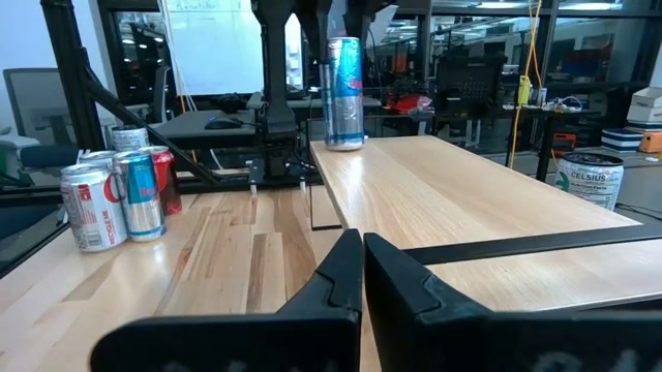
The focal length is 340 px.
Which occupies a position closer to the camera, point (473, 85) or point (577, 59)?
point (473, 85)

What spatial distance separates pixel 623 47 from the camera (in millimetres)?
4290

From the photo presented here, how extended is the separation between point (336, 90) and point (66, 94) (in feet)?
1.77

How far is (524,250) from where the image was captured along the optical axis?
0.20 m

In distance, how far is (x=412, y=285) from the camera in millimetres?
69

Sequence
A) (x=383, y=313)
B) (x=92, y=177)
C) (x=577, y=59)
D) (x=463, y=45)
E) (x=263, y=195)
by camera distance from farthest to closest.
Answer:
(x=577, y=59), (x=463, y=45), (x=263, y=195), (x=92, y=177), (x=383, y=313)

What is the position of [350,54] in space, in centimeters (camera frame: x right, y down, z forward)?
(1.6, -16.6, 42.1)

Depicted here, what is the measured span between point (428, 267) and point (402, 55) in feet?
12.28

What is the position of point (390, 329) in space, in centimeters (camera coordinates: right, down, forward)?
(1.2, 3.2, 7.4)

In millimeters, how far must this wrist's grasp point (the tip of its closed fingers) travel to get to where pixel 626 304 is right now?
134

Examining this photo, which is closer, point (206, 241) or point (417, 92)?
point (206, 241)

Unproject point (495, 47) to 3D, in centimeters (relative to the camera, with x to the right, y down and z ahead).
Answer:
(180.7, -158.3, 378.9)

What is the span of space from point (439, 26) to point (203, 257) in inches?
154.35

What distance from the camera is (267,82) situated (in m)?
0.67

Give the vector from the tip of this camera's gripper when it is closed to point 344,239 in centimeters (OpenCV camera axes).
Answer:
(-0.8, -0.3, -1.3)

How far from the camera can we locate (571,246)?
0.20 metres

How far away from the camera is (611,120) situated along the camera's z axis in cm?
452.6

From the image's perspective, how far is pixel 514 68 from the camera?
2534mm

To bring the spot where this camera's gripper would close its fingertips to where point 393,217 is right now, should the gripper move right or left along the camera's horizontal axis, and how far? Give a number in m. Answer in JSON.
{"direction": "right", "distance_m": 0.031}

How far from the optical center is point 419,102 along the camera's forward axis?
2666 mm

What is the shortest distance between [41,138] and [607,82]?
20.624 ft

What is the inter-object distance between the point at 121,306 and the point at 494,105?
2580 millimetres

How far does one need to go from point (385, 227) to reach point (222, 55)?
3.17m

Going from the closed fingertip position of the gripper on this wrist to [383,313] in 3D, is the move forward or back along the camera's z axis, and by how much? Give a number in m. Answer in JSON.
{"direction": "back", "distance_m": 0.030}

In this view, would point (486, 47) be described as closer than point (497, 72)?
No

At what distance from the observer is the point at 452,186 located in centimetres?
31.0

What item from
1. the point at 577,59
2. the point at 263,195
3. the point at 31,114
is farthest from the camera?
the point at 577,59
